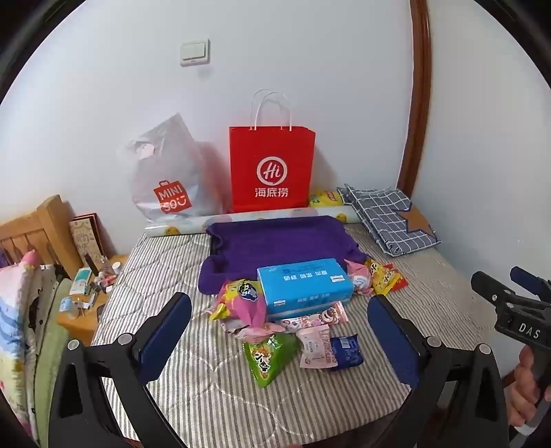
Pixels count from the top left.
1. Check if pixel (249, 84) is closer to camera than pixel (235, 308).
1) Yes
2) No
2) No
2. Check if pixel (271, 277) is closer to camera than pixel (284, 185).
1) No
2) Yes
2) Yes
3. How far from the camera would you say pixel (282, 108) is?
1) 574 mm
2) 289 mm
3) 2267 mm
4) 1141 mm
1) 574 mm
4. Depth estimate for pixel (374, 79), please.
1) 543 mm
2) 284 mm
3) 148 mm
1) 543 mm
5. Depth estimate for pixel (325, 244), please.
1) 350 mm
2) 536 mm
2) 536 mm
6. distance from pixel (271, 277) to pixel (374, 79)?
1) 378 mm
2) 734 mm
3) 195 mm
2) 734 mm
